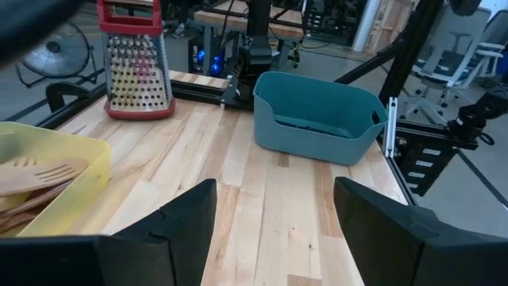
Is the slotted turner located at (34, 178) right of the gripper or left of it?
left
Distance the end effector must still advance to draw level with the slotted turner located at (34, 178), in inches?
about 9.3 inches
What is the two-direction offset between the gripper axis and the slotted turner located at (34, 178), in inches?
13.2 inches left; 4.6 inches down
